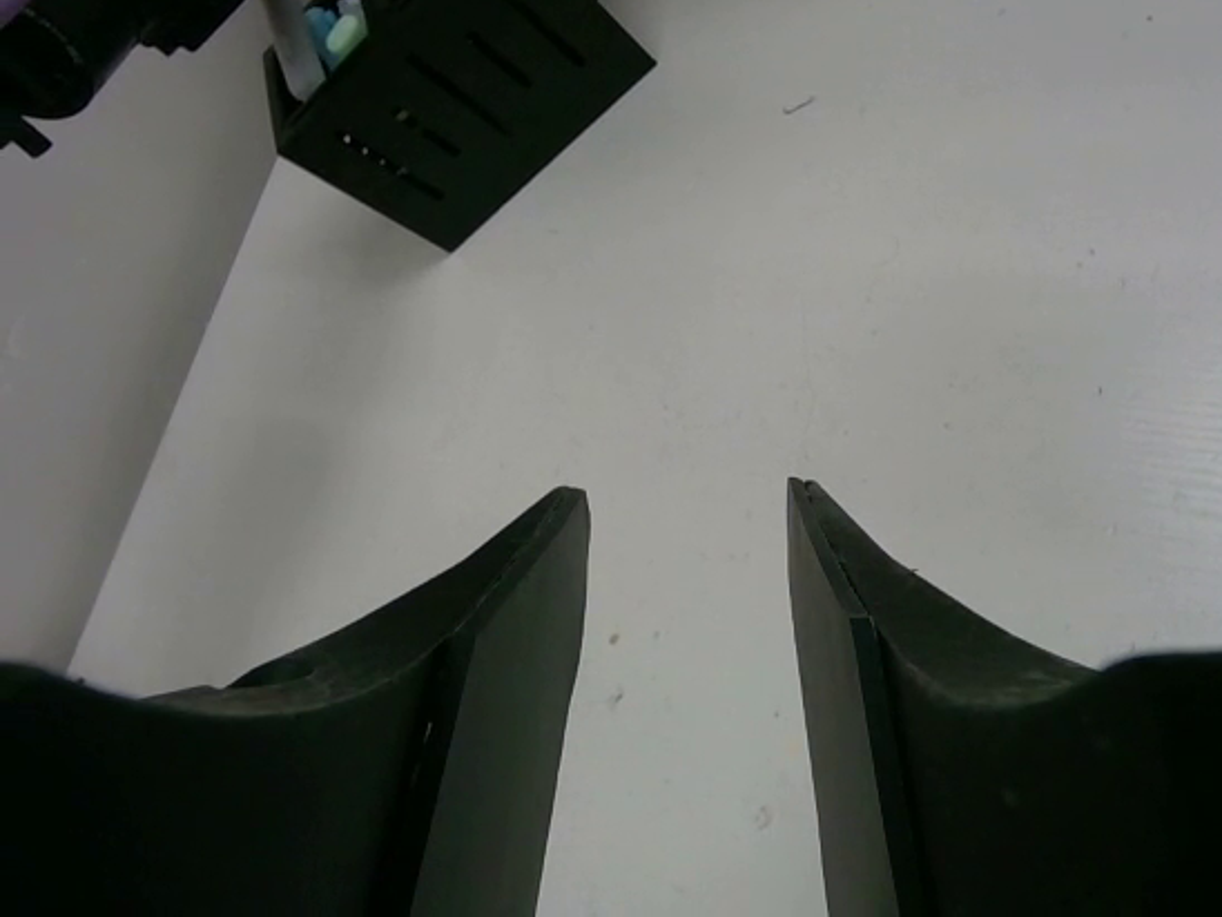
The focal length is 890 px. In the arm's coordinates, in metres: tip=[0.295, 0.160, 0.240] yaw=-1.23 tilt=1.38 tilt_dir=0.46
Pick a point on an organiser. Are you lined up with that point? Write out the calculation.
Organiser: at (458, 70)
Going straight down, the gripper lands at: (1033, 674)
Gap right in the image ≈ -0.233 m
Gap up in the image ≈ 0.334 m
Image right, in the arm's axes = (cos(yaw), sin(yaw)) = (cos(-1.23), sin(-1.23)) = (0.334, -0.942)
Image up, in the arm's axes = (-sin(yaw), cos(yaw)) = (0.942, 0.334)
Move = gap right × image right + gap up × image up = -0.233 × (0.334, -0.942) + 0.334 × (0.942, 0.334) = (0.237, 0.331) m
Goal = tip + move = (0.295, 0.160) + (0.237, 0.331) = (0.532, 0.491) m
Length of the move = √(0.237² + 0.331²) = 0.407 m
Lined up (within 0.02 m)? 0.407 ≥ 0.02, so no
